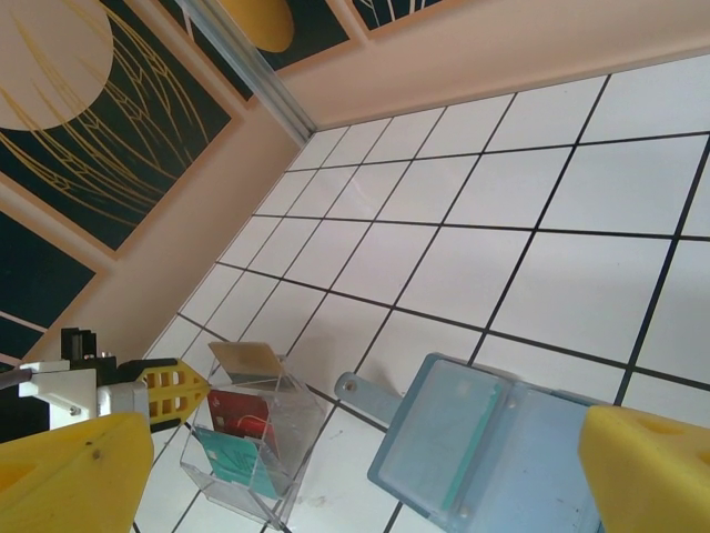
Where along the depth axis is the spot at pixel (x=625, y=368), counting from the camera? Roughly is fine.
260 mm.
Give me the range from the camera to the spot at pixel (x=254, y=496). Roughly is fine.
331 mm.
For this image, is the camera closer to the spot at pixel (x=516, y=170) or not, when compared with the spot at pixel (x=435, y=46)? Return a boolean.
True
